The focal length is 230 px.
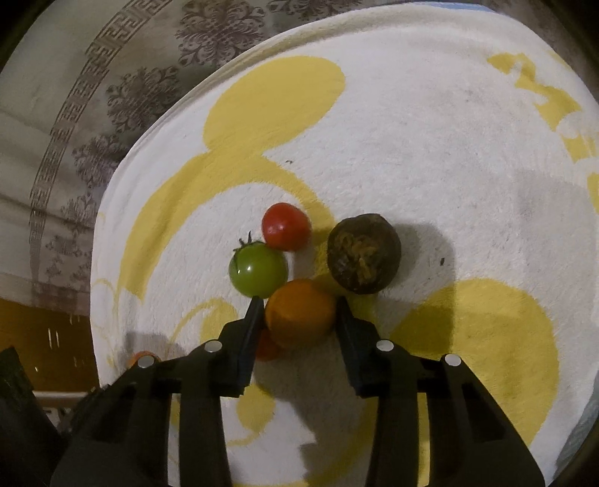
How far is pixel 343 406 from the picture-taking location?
11.2 cm

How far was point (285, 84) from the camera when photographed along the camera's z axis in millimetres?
176

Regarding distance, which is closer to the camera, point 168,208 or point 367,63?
point 367,63

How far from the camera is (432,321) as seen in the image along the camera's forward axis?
0.334 feet

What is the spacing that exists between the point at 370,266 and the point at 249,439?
0.162 meters

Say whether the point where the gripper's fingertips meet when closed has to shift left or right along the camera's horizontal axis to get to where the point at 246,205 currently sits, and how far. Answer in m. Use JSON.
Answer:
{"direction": "left", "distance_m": 0.037}

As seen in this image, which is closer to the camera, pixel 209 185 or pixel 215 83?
pixel 209 185

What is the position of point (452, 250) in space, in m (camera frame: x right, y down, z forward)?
(0.083, 0.003, 0.102)

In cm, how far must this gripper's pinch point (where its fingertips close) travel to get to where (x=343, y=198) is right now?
7.0

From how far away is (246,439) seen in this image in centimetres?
13.1

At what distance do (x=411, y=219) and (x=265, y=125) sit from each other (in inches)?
5.35

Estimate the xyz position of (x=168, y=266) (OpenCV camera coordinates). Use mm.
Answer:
(-119, 20, 190)

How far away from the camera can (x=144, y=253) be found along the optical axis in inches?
8.15

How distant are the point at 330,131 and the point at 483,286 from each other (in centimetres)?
13.7

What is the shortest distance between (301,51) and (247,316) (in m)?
0.253

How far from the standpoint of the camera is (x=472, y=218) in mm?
99

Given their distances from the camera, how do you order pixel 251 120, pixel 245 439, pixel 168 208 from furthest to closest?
pixel 168 208 → pixel 251 120 → pixel 245 439

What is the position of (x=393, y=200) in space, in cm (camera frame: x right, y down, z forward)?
(5.5, -2.5, 12.1)

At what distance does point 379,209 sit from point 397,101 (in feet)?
0.274

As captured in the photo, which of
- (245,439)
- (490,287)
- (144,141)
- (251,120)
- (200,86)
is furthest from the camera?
(144,141)

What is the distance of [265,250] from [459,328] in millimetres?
116

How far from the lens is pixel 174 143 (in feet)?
0.760

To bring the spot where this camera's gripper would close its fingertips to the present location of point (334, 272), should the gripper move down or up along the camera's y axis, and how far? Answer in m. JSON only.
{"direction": "up", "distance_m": 0.022}

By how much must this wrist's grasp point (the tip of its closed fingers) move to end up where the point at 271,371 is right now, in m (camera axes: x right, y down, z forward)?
(-0.018, 0.047, 0.006)

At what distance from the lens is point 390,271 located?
0.103 metres

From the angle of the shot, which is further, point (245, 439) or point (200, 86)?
point (200, 86)

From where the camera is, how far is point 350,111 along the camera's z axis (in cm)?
14.1
